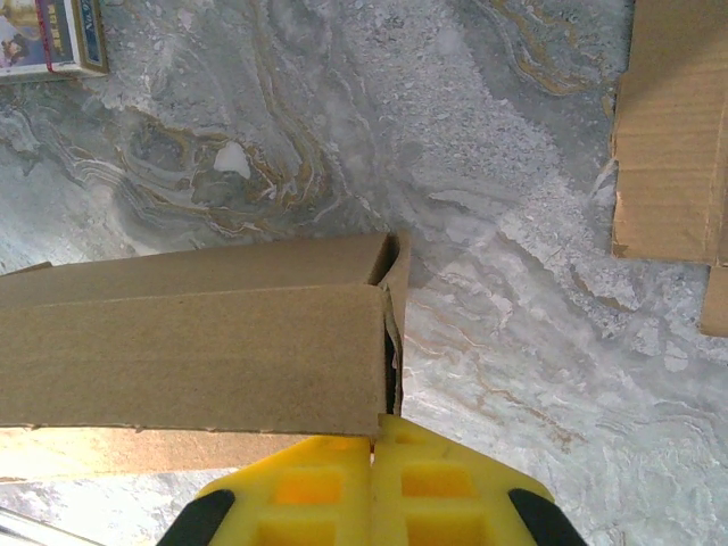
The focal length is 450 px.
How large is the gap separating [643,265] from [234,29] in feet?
0.789

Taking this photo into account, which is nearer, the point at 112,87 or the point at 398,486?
the point at 398,486

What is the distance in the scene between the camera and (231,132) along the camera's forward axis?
240mm

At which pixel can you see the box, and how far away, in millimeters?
(193, 342), 91 millimeters

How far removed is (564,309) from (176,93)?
0.238 m

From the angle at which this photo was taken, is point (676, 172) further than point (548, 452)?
No

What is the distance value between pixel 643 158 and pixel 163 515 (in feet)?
1.197

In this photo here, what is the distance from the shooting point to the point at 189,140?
245 mm

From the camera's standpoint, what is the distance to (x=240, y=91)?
0.771 ft

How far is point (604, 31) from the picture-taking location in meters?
0.202

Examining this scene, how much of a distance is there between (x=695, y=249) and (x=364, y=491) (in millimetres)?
213

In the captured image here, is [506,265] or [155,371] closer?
[155,371]

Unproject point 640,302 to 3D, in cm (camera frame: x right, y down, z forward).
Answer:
(14.0, 1.4, 22.4)

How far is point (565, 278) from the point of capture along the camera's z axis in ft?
0.747

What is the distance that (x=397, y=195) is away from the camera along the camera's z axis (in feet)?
0.764

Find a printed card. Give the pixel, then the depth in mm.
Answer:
[46,34], 226 mm

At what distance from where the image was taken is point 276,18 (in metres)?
0.224

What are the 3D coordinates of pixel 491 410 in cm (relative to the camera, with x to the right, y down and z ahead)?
(7.1, 7.7, 24.9)

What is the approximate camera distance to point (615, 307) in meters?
0.227
